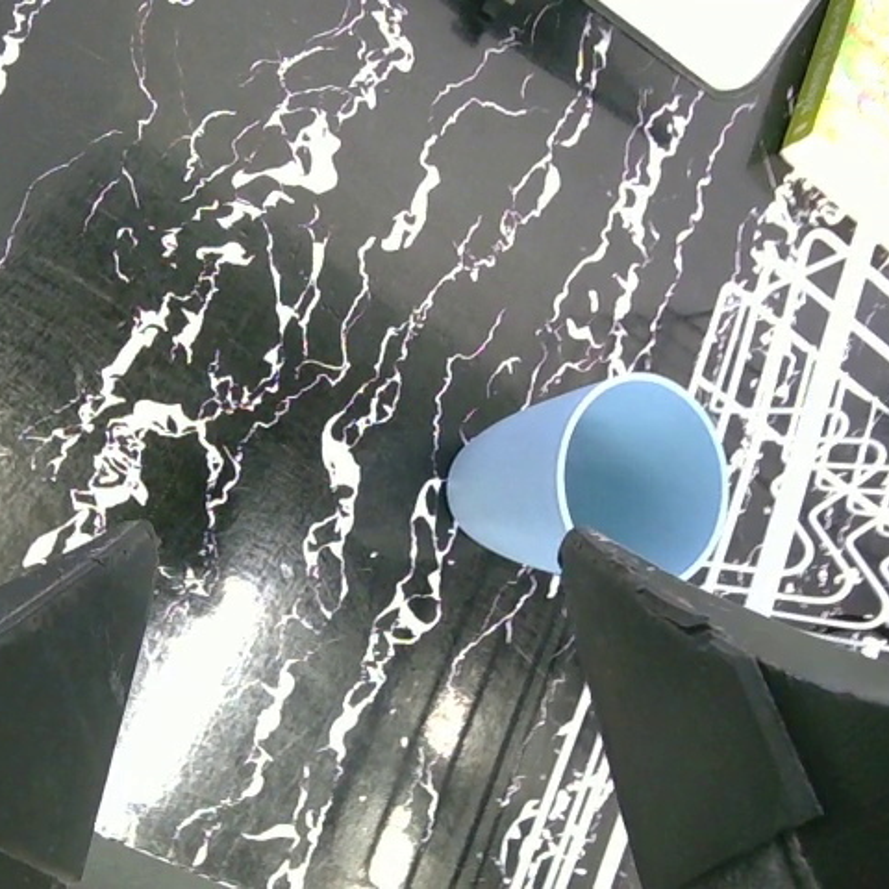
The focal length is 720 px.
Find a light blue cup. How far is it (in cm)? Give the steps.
Location: (617, 458)
Endpoints: (451, 468), (727, 477)
Size in pixels = sqrt((727 - 451)^2 + (477 - 468)^2) = 276 px
Physical size ≈ 11.6 cm
Depth = focal length * physical size / size in pixels = 720 * 11.6 / 276 = 30.3 cm
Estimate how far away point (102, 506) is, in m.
0.285
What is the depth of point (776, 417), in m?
0.432
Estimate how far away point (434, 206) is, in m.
0.353
